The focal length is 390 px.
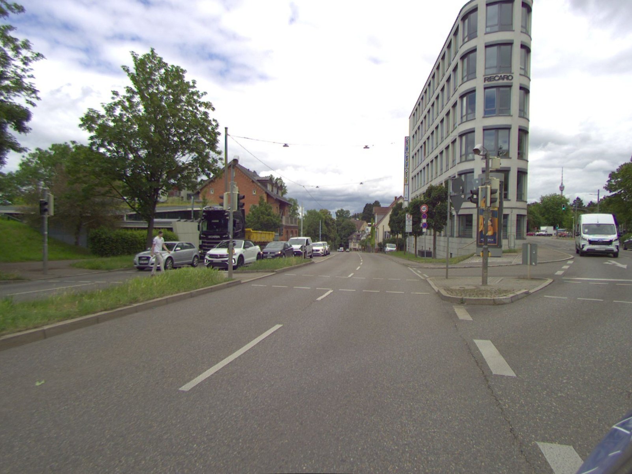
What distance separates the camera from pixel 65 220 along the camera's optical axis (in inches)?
1023

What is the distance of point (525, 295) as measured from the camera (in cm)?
978

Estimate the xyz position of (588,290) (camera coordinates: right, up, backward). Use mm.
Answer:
(7088, -1352, -10318)

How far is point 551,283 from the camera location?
39.9 feet

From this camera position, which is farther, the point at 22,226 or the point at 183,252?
the point at 22,226

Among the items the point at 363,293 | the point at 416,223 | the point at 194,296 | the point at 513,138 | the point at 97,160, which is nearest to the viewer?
the point at 194,296

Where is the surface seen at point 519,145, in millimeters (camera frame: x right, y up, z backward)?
(16897, 7349, -32722)

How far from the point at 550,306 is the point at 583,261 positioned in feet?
48.3

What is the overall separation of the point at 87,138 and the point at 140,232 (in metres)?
10.4

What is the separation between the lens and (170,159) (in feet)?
68.3

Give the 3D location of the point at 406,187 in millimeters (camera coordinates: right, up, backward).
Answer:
(15746, 8238, -68230)

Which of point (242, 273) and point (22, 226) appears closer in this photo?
point (242, 273)

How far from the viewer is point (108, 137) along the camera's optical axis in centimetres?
1913

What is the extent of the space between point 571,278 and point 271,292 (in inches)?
405

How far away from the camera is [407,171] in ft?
224

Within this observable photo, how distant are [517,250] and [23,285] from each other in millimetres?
27130

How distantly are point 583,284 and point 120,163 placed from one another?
65.9ft

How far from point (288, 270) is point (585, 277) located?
37.0 ft

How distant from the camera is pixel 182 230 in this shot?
37.2 metres

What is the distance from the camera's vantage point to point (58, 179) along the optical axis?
27.3 meters

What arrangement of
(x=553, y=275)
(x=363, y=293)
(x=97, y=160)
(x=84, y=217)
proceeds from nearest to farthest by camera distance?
1. (x=363, y=293)
2. (x=553, y=275)
3. (x=97, y=160)
4. (x=84, y=217)

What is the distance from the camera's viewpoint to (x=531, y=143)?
112 ft

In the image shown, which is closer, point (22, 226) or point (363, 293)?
point (363, 293)
